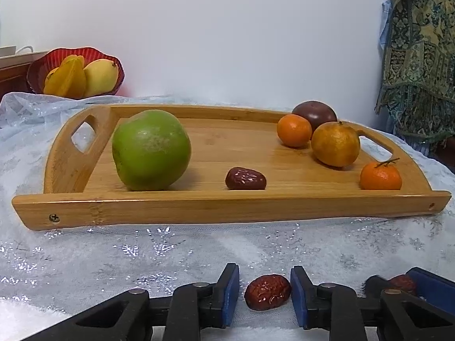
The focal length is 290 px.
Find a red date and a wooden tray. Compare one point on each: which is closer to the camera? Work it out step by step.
Red date: pixel (267, 291), depth: about 13.8 cm
Wooden tray: pixel (228, 205), depth: about 18.5 cm
Depths: 13.8 < 18.5
Closer: red date
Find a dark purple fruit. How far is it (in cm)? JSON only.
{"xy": [313, 110], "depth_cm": 36.6}
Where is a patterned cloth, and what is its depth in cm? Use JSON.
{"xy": [444, 52], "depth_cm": 66.1}
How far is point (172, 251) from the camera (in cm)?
16.8
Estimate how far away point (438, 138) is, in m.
0.71
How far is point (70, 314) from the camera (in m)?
0.11
